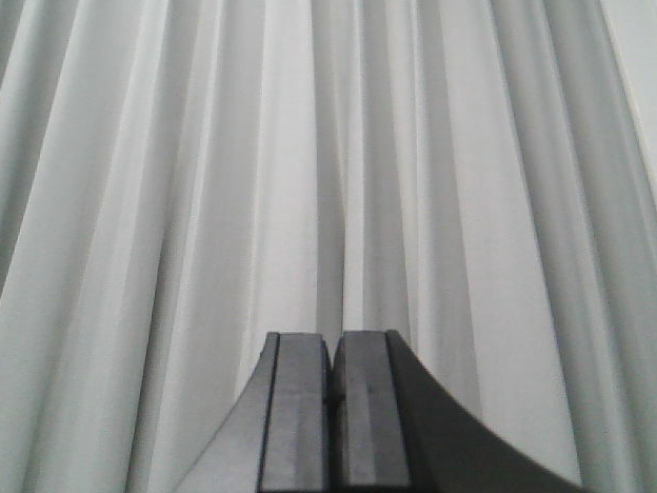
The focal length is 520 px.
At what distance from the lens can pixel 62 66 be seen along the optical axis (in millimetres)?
914

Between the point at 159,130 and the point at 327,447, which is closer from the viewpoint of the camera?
the point at 327,447

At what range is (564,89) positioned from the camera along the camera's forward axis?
94.7 cm

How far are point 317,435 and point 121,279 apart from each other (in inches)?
31.66

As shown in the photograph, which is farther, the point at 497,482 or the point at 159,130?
the point at 159,130

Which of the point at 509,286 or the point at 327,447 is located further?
the point at 509,286

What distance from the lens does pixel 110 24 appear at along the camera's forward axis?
3.136 feet

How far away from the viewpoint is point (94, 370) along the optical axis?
2.585 feet

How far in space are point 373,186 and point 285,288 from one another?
220 millimetres

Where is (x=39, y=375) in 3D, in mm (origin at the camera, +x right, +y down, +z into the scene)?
(-416, 186, 767)

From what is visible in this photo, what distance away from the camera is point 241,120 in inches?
35.98

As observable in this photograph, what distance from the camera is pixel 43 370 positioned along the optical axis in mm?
771

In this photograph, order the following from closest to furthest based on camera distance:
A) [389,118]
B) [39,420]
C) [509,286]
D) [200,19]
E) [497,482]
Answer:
[497,482]
[39,420]
[509,286]
[389,118]
[200,19]

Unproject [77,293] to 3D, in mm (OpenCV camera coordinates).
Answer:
(-394, 73, 829)

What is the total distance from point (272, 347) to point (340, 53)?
900 millimetres

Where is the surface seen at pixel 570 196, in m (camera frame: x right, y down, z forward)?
(0.410, -0.085, 0.886)

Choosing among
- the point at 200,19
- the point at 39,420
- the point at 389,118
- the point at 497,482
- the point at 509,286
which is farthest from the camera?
the point at 200,19

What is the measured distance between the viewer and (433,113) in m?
0.896

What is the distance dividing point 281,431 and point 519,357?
0.829 metres

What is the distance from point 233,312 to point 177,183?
24.2 centimetres

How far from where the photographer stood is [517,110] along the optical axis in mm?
931

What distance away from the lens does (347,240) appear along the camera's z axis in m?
0.846

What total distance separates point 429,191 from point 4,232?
69.1 cm
